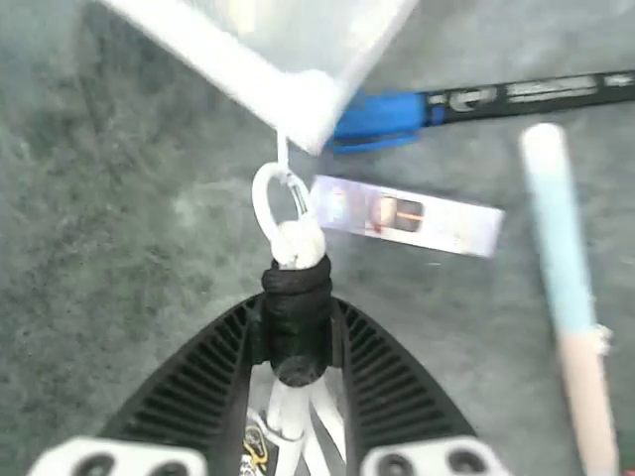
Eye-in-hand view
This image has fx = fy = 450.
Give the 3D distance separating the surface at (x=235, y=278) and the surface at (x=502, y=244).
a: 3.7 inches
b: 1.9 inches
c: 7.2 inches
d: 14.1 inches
a

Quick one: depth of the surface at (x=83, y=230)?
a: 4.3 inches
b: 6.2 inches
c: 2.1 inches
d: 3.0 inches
b

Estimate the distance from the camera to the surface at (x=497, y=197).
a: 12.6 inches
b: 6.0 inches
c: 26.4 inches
b

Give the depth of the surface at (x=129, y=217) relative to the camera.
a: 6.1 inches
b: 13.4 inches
a

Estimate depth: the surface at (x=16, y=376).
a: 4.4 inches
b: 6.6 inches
b

